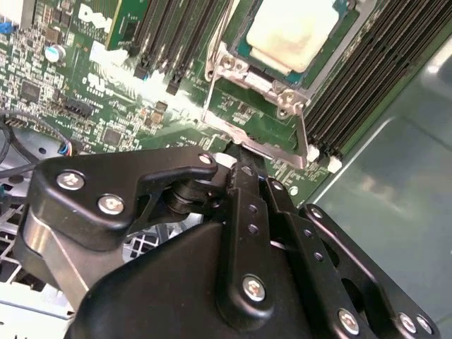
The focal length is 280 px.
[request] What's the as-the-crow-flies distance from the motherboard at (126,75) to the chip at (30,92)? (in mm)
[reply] 66 mm
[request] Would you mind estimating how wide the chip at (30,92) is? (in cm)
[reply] 1.2 cm
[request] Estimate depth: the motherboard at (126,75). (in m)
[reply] 0.181 m
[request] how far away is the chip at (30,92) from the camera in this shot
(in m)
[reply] 0.185 m
